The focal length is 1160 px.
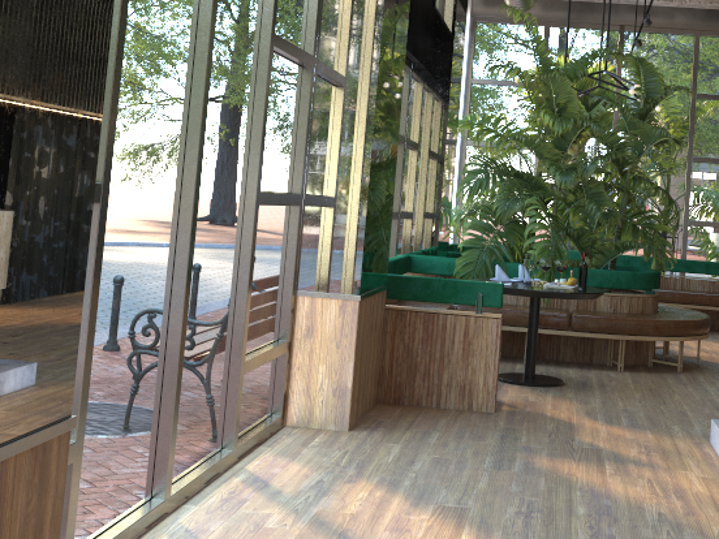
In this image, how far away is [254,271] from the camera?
245 inches

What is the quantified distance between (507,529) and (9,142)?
322 centimetres

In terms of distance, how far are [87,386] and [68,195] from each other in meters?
1.39

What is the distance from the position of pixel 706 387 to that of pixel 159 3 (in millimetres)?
6513

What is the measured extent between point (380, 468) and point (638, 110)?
6045mm

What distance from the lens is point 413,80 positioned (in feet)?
35.2

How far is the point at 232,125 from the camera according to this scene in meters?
5.54

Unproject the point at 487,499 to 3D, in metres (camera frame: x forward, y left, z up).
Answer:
(5.55, -0.61, -1.06)

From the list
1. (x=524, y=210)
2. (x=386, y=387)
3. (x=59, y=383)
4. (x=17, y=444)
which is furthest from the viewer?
(x=524, y=210)

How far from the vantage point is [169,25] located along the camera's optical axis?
4570mm

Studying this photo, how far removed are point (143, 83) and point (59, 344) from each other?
1.75m

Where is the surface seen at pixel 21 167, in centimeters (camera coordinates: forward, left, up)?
(256, 72, 22)

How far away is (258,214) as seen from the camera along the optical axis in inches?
243

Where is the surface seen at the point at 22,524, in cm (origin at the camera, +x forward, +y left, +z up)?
(279, 74, -56)

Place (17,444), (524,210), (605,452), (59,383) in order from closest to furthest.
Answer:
(17,444) → (59,383) → (605,452) → (524,210)

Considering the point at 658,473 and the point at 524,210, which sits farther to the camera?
the point at 524,210

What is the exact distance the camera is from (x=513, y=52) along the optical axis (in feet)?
48.3

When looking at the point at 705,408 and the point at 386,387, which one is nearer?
the point at 386,387

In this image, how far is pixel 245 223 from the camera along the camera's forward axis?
232 inches

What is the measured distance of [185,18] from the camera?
186 inches

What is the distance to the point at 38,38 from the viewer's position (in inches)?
101

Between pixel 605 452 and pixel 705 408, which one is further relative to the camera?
pixel 705 408

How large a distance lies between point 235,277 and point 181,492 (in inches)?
44.2
